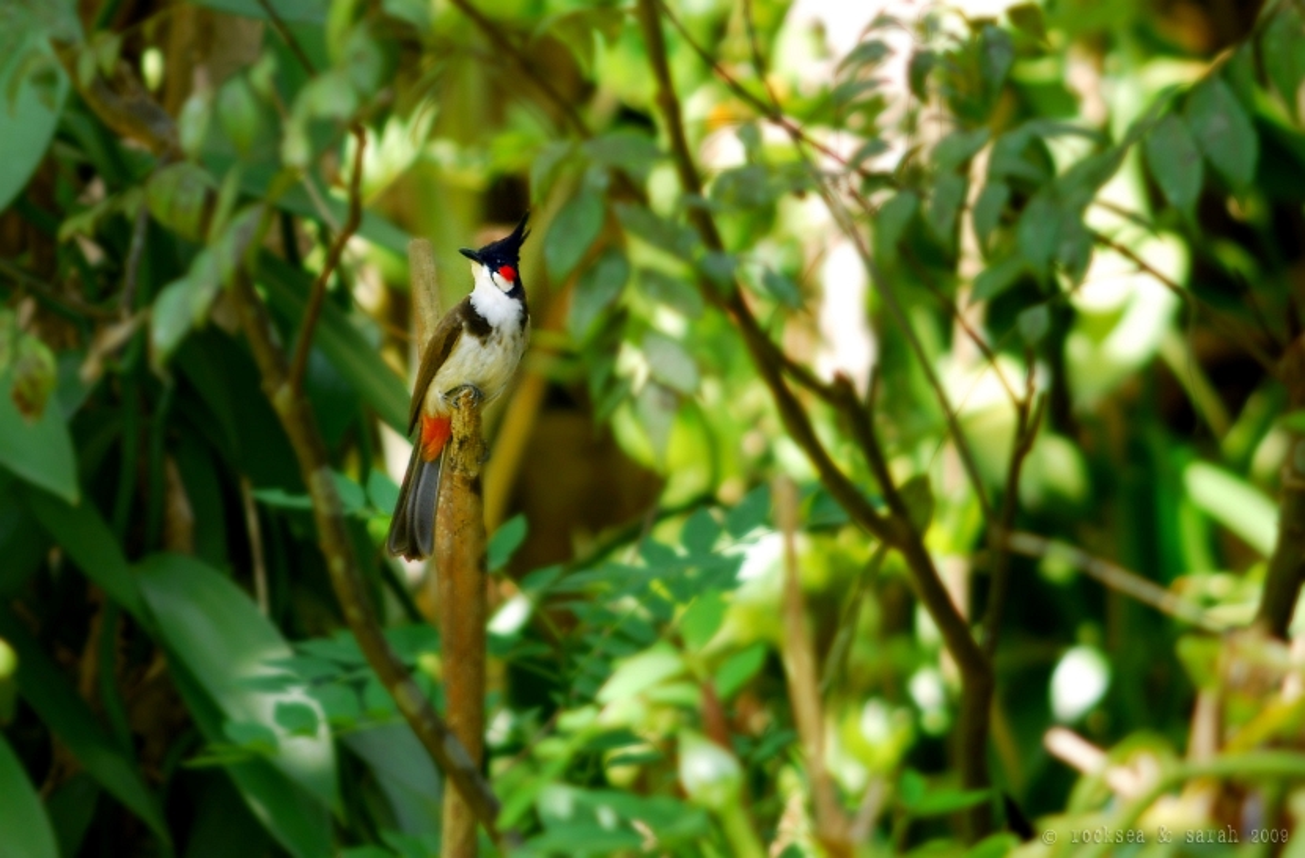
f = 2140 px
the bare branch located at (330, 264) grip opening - 0.7 centimetres.
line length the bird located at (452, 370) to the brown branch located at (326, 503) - 9.4 centimetres.
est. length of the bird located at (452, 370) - 18.4 centimetres.
